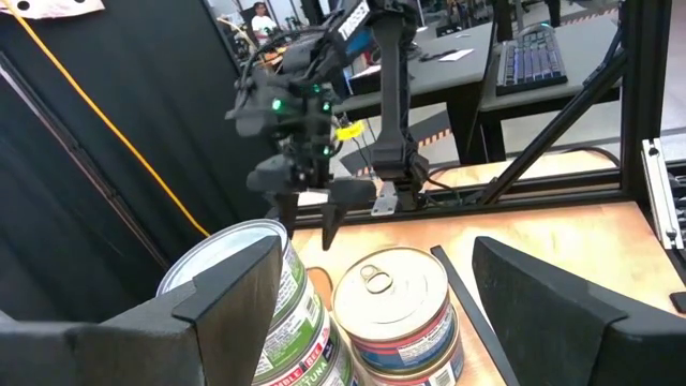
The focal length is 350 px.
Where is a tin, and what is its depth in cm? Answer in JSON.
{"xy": [393, 311], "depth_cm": 24.1}
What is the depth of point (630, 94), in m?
0.463
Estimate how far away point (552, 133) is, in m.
0.530
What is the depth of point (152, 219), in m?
1.798
